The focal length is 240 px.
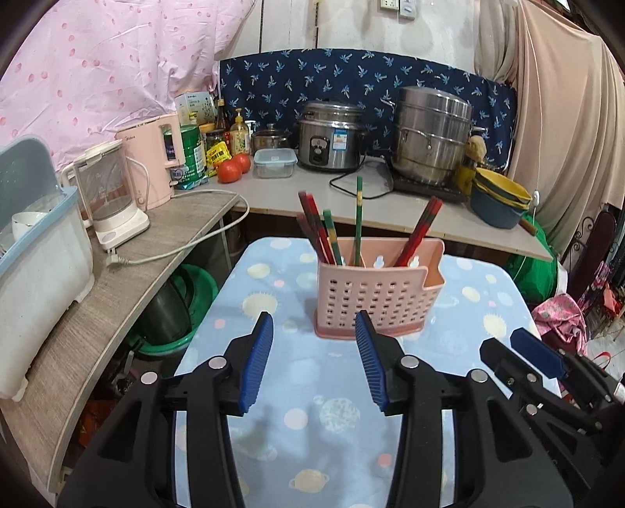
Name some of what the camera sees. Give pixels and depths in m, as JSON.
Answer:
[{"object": "pink kettle", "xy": [152, 160], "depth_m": 0.494}, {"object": "stacked steel steamer", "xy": [430, 140], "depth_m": 0.615}, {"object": "kitchen counter", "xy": [390, 210], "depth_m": 0.646}, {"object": "rice cooker", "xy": [331, 136], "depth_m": 0.751}, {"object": "basket", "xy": [377, 301], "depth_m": 0.307}, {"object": "small table", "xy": [344, 423], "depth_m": 0.249}]

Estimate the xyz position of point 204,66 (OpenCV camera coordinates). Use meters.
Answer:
(-0.485, -0.833, 0.742)

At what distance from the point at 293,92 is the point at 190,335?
1.049 meters

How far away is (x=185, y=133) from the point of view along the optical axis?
23.43 inches

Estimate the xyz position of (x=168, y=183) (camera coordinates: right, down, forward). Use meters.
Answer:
(-0.413, -0.200, 0.579)

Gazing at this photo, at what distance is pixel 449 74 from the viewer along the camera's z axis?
0.709 meters

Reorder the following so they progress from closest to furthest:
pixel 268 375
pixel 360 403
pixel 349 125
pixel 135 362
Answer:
1. pixel 360 403
2. pixel 268 375
3. pixel 135 362
4. pixel 349 125

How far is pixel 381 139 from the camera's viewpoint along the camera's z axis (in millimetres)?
1012

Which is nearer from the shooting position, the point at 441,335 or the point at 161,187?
the point at 441,335

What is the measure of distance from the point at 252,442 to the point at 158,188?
2.059ft

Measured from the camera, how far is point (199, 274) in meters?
0.688

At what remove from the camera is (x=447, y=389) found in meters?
0.062

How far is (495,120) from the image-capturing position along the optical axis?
712mm

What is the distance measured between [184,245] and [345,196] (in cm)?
46.5

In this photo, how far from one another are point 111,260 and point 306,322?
15.03 inches

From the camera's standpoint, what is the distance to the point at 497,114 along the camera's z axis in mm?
698

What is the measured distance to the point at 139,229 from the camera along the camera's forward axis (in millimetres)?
439

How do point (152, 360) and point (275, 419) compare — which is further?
point (152, 360)
